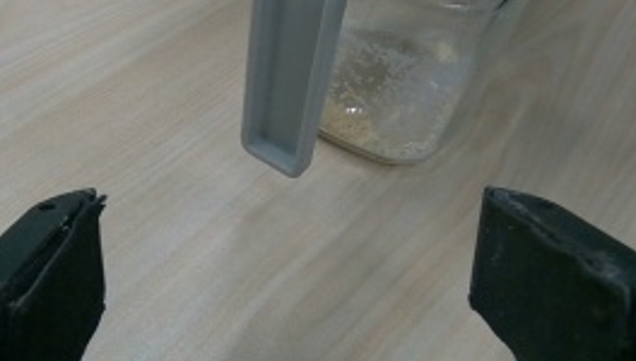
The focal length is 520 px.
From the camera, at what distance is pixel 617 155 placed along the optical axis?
21.3 centimetres

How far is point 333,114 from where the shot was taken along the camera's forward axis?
196 millimetres

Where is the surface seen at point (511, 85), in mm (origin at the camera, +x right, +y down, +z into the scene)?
(80, -40, 232)

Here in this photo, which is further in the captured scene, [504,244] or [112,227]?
[112,227]

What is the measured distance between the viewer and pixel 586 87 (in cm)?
23.7

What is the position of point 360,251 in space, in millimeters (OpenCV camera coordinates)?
(13, 22, 169)

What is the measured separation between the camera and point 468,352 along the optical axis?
15.3 centimetres

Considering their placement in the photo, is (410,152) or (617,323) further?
(410,152)

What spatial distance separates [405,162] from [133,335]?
0.11 meters

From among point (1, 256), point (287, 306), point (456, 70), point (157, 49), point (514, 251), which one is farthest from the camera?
point (157, 49)

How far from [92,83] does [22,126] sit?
0.108ft

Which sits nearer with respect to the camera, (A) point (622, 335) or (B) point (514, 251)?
(A) point (622, 335)

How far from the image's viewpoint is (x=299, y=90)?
5.29 inches

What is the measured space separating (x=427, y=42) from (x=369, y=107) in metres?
0.03

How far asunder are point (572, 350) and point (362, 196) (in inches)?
4.21

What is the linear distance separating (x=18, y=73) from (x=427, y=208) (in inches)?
6.60

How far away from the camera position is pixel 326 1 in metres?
0.12

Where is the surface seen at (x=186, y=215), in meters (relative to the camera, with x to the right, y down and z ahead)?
(-0.043, 0.011, 0.168)

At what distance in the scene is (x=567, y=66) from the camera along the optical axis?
24.5cm

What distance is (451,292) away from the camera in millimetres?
164

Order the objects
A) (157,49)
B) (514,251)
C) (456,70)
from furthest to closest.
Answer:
(157,49)
(456,70)
(514,251)

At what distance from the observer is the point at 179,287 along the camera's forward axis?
0.498 ft

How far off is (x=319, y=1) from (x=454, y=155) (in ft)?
0.33
